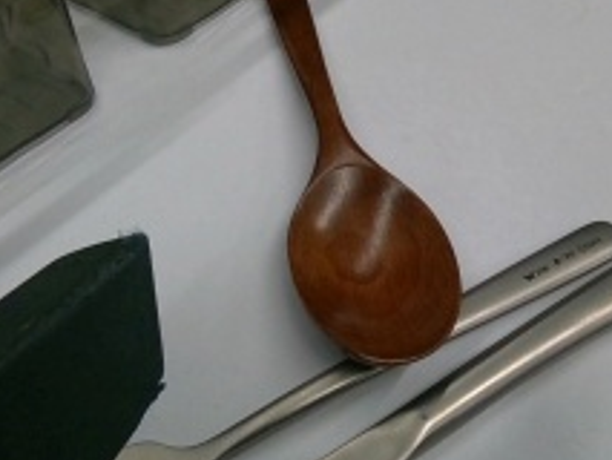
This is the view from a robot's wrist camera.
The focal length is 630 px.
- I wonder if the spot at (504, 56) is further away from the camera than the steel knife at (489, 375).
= yep
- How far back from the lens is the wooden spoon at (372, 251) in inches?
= 6.1
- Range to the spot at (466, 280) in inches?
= 6.7
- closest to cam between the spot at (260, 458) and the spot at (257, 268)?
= spot at (260, 458)
